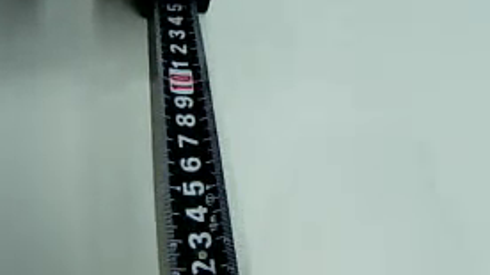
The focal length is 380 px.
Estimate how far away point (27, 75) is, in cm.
18.0
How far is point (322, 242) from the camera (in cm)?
13.4
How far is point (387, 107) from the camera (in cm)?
16.5
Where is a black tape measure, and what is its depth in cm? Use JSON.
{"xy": [197, 245], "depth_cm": 12.2}
